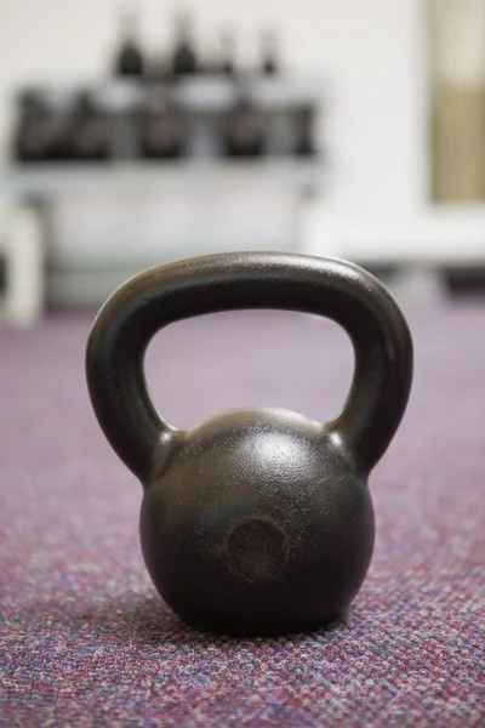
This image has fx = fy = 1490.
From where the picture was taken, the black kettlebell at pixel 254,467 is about 34.6 inches away.
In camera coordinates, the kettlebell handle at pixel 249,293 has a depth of 34.5 inches.
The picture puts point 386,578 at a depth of 40.1 inches.
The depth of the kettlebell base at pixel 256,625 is 34.4 inches.
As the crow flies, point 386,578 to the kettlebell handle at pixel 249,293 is 10.0 inches.
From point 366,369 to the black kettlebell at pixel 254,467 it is 3.7 inches.
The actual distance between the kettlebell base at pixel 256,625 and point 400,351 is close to 7.3 inches.
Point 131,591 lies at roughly 39.3 inches from the camera.
